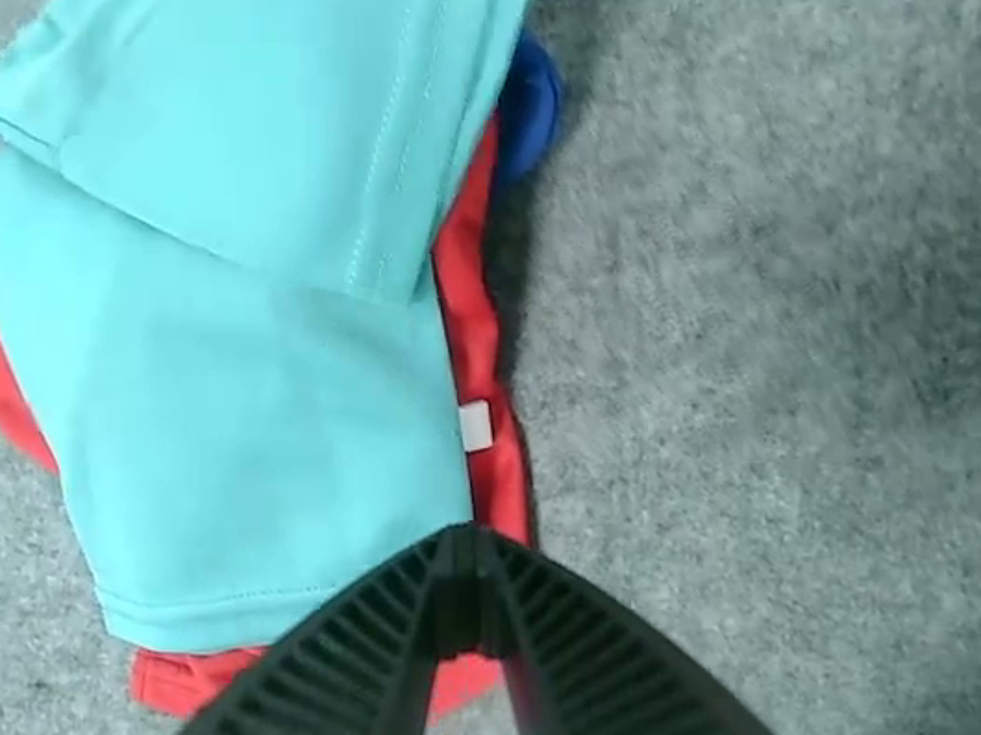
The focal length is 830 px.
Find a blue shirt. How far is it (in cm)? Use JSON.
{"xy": [533, 97], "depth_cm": 22.8}
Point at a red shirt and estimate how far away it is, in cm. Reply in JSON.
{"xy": [471, 356], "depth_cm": 24.0}
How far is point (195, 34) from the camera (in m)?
0.208
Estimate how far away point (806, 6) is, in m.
0.236
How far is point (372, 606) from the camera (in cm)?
11.0
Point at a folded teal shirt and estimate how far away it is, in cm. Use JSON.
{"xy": [252, 367], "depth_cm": 22.3}
